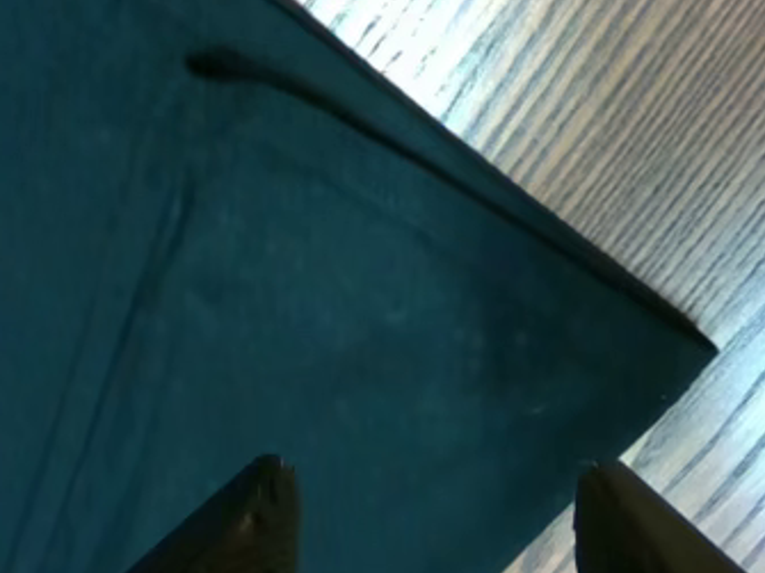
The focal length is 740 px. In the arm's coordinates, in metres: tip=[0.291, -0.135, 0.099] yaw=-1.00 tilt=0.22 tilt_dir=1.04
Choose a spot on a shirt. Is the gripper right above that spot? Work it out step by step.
Shirt: at (464, 332)
Spot straight below the gripper: (476, 263)
Offset right in the picture ~ -0.002 m
Offset up in the picture ~ -0.020 m
Picture right, in the arm's axes = (cos(yaw), sin(yaw)) = (cos(-1.00), sin(-1.00)) = (0.540, -0.841)
Picture up, in the arm's axes = (-sin(yaw), cos(yaw)) = (0.841, 0.540)
Move = offset right * picture right + offset up * picture up = -0.002 * (0.540, -0.841) + (-0.020) * (0.841, 0.540) = (-0.018, -0.009) m
Target = tip + move = (0.291, -0.135) + (-0.018, -0.009) = (0.273, -0.144) m
Distance to move = sqrt((-0.018)**2 + (-0.009)**2) = 0.02012 m
Lined up (within 0.02 m)? 0.02012 >= 0.02, so no
